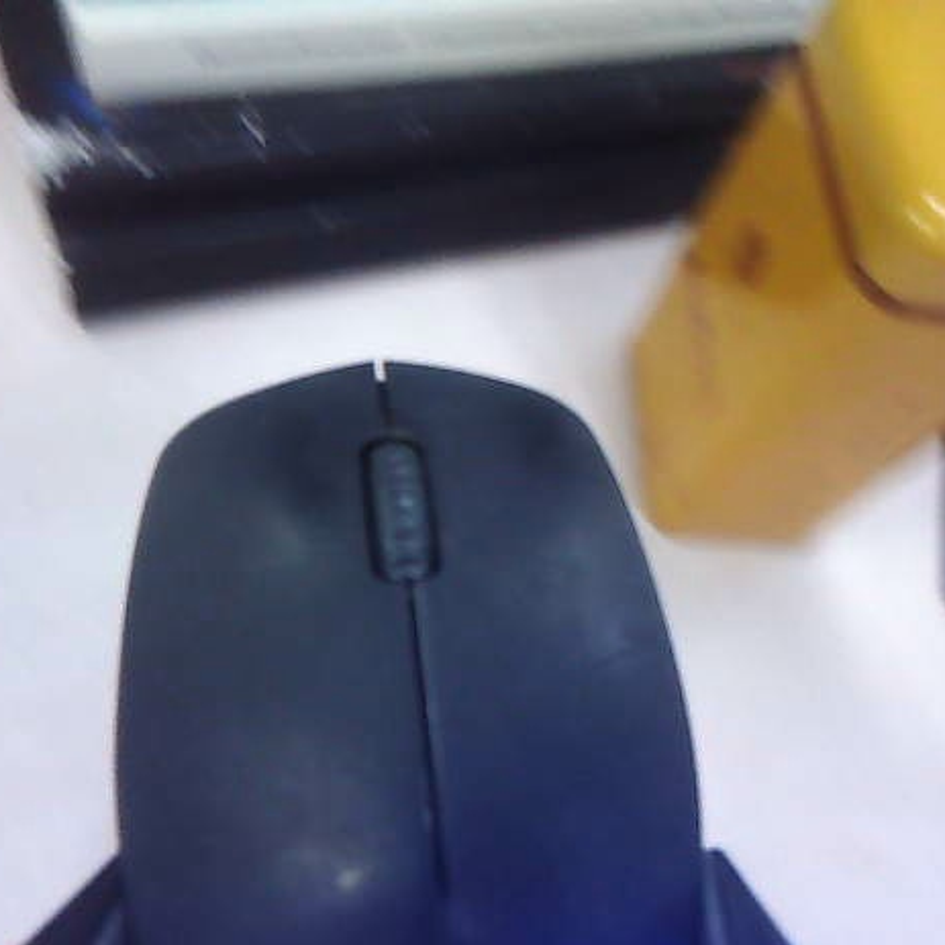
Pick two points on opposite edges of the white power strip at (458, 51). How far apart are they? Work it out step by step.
Physical size ≈ 20.5 cm
Edge pixels: (76, 51), (727, 51)
Size in the image = 727 − 76 = 651 px
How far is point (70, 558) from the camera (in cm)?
23.8
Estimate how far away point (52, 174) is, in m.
0.236
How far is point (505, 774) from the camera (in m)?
0.089
